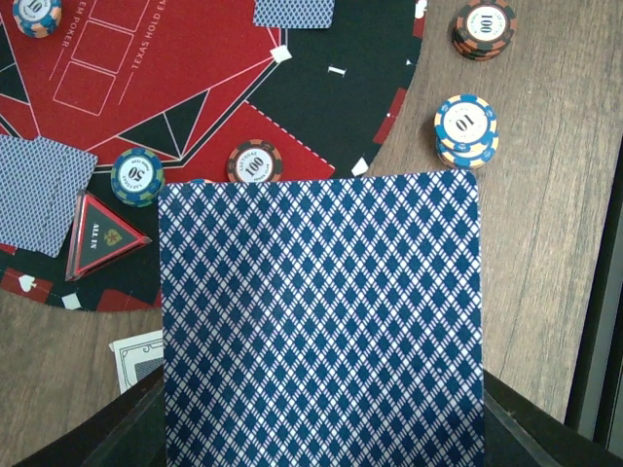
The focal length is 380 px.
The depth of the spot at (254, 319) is 0.072 m.
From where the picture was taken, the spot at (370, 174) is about 0.272 m away.
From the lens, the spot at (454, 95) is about 0.272 m away.
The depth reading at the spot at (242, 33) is 0.294 m.
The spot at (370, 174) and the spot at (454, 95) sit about 0.083 m from each other.
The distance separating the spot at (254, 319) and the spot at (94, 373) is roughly 0.273 m.
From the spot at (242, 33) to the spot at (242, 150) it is 0.098 m.
